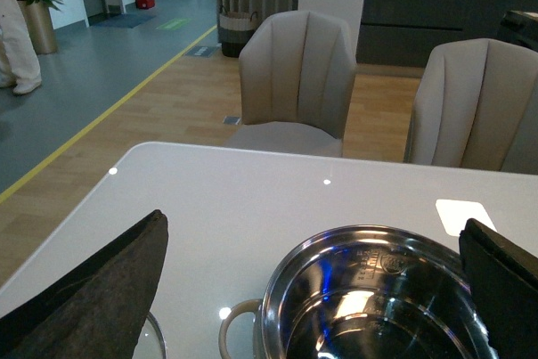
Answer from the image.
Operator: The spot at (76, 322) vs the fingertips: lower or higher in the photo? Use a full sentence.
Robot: In the photo, the spot at (76, 322) appears lower than the fingertips.
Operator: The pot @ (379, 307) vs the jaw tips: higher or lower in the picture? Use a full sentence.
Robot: The pot @ (379, 307) is lower in the picture.
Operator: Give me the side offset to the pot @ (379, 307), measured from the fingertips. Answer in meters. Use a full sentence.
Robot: The lateral offset of the pot @ (379, 307) from the gripper fingertips is 0.104 meters right.
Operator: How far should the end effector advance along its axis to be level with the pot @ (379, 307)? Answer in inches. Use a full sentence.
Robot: Counting only the direction the gripper points, the pot @ (379, 307) is ahead of the jaw tips by 7.2 inches.
